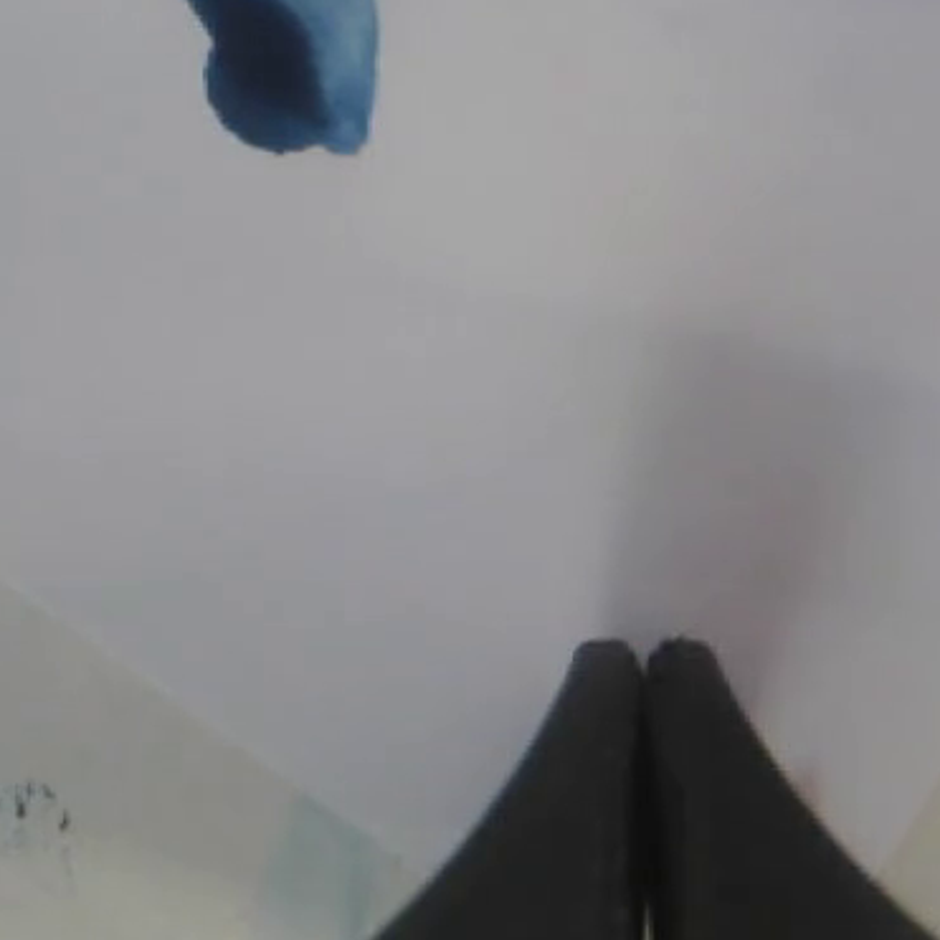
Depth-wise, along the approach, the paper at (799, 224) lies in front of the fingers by 0.03 metres.
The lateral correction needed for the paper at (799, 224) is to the right.
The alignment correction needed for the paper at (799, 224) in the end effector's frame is 0.02 metres to the right and 0.04 metres up.
